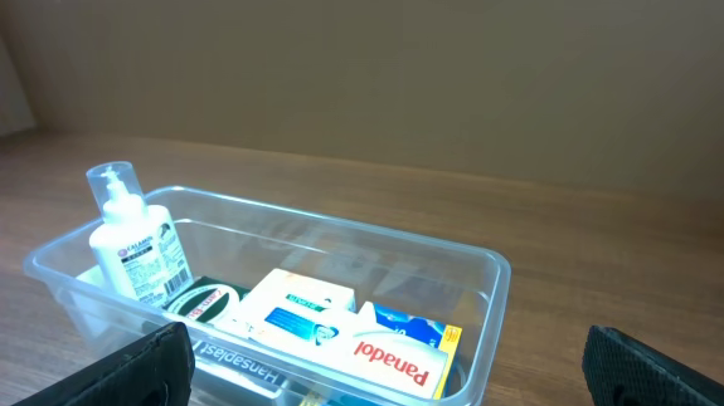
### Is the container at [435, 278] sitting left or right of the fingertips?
To grasp the container at [435, 278], the jaws have to slide right.

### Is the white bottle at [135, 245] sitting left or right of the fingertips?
To grasp the white bottle at [135, 245], the jaws have to slide left.

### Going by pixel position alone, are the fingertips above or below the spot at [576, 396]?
In the picture, the fingertips are above the spot at [576, 396].

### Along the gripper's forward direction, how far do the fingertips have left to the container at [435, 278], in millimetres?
The approach depth from the fingertips to the container at [435, 278] is about 187mm.

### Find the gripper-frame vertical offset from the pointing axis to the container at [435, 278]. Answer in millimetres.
In the gripper frame, the vertical correction needed to align with the container at [435, 278] is 117mm down.

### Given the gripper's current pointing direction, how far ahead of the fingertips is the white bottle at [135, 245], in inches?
The forward distance from the fingertips along the gripper's pointing direction to the white bottle at [135, 245] is 7.5in.

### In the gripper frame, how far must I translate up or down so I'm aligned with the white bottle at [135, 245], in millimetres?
In the end effector's frame, the vertical correction needed to align with the white bottle at [135, 245] is 92mm down.

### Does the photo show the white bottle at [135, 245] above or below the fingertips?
The white bottle at [135, 245] appears above the fingertips in the photo.

